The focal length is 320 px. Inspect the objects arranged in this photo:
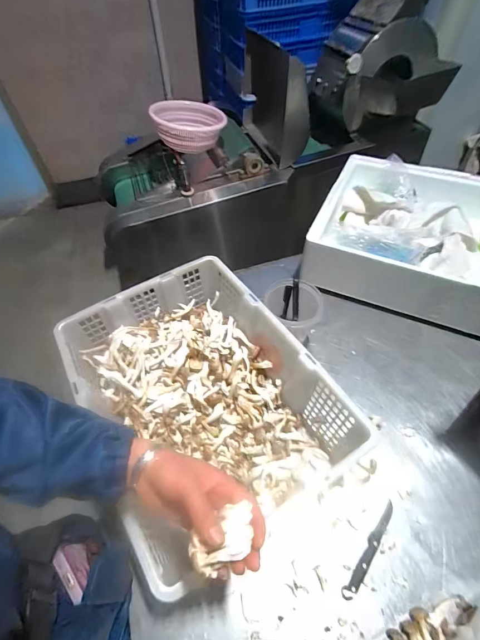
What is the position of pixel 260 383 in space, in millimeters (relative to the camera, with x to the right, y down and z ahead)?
(41, 133, 669)

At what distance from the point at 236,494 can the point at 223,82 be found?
262.0cm

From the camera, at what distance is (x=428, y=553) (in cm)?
51.1

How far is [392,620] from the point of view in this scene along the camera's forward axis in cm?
45.4

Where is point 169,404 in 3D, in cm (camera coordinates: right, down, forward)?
(-13.4, 16.0, 60.0)

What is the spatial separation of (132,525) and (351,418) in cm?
34.5

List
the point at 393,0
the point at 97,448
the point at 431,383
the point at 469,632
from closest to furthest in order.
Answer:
the point at 97,448 → the point at 469,632 → the point at 431,383 → the point at 393,0

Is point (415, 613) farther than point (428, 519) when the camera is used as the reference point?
No

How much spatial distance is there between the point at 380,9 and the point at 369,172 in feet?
3.266

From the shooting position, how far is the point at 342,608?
1.532ft

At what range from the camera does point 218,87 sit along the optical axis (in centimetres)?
230.6

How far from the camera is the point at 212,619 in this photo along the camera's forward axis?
45.4cm

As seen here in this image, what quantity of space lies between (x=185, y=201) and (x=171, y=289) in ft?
2.047

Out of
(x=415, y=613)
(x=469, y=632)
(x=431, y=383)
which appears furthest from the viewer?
(x=431, y=383)

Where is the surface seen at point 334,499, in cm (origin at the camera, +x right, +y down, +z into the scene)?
(16.2, 31.2, 55.5)

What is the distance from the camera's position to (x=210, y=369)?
0.630 metres

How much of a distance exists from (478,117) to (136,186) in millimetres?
1797

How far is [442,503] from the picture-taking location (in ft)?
1.854

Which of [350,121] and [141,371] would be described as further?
[350,121]

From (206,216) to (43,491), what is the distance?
0.991 meters

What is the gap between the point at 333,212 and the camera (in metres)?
0.904

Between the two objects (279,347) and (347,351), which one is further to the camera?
(347,351)

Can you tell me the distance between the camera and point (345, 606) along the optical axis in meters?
0.469
